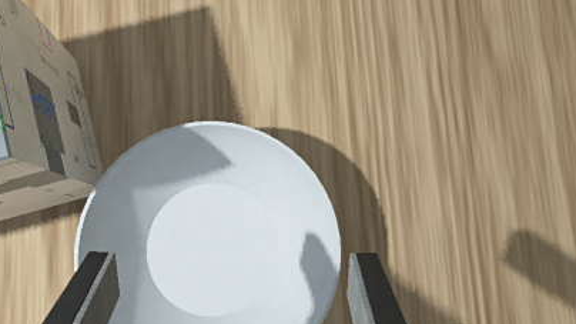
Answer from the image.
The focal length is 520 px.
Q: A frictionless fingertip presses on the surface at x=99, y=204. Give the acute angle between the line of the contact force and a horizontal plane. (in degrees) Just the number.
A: 20
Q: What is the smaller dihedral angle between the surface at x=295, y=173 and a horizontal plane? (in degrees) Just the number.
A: 68
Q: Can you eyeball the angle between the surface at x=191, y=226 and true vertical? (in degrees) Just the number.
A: 90
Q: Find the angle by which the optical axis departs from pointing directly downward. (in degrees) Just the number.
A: 10
